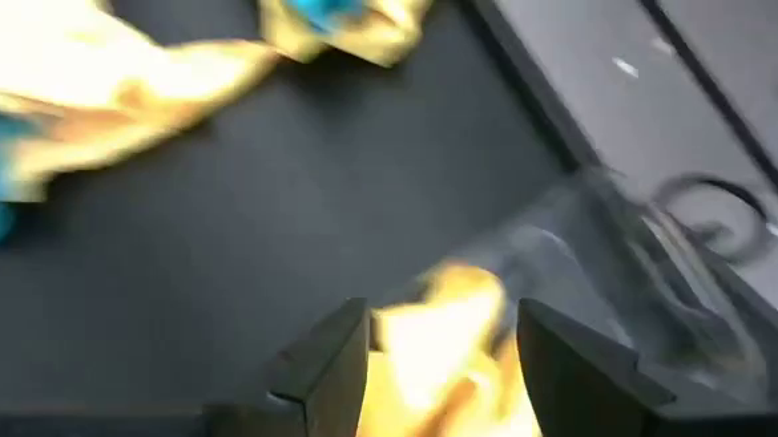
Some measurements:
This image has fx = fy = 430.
The teal microfiber towel at 0,126 is how far from the camera?
Answer:
31.0 cm.
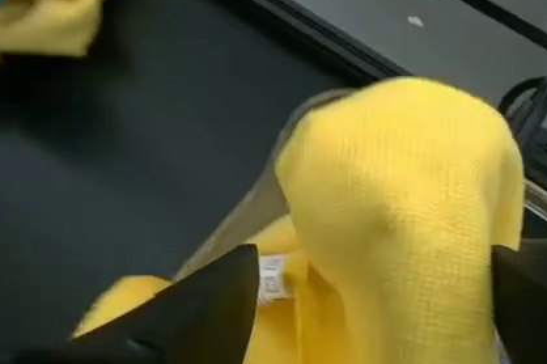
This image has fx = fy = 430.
The yellow microfiber towel at 445,185 is how far from the camera?
Answer:
9.8 cm.
